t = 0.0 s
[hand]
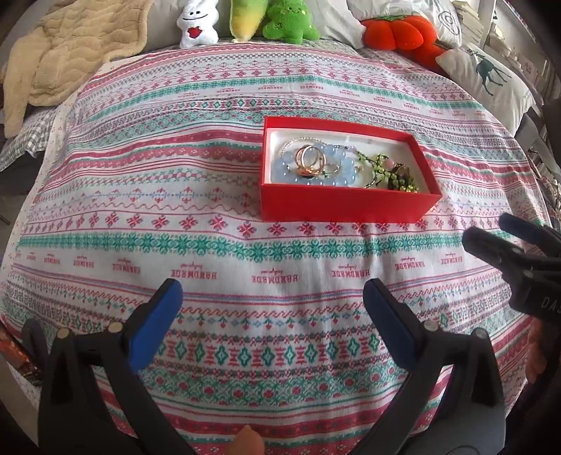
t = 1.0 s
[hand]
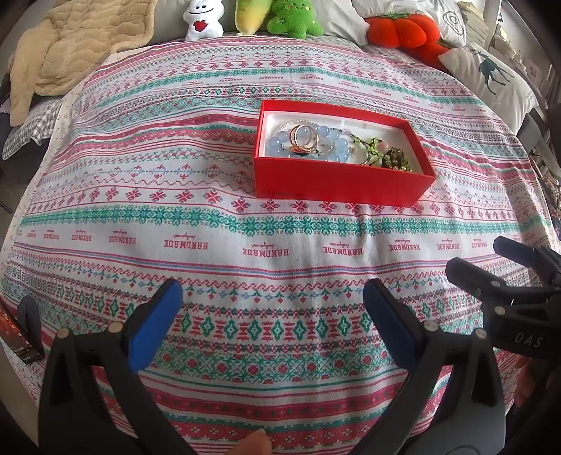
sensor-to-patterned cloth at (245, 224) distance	19.9 cm.
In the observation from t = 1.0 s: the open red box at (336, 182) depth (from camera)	18.8 cm.
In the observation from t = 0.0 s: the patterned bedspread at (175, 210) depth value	19.6 cm.
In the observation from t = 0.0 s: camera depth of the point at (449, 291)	16.8 cm.
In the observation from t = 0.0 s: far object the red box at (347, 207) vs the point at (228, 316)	The red box at (347, 207).
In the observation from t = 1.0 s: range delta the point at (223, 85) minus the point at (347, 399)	16.9 cm.
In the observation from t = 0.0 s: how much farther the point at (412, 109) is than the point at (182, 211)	12.5 cm.
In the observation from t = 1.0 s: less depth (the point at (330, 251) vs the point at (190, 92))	The point at (330, 251).
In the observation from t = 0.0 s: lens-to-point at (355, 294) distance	17.4 cm.
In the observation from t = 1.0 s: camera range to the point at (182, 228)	17.9 cm.
